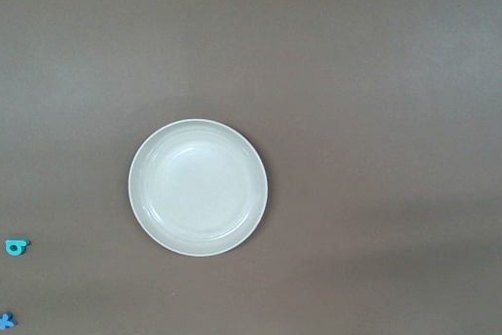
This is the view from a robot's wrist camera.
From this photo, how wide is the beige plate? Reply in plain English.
Edge to edge, the beige plate spans 20.1 centimetres.
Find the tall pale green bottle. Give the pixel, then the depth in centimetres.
I'd need a view that shows the tall pale green bottle, and this one doesn't.
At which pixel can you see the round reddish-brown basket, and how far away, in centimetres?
This photo doesn't show any round reddish-brown basket.
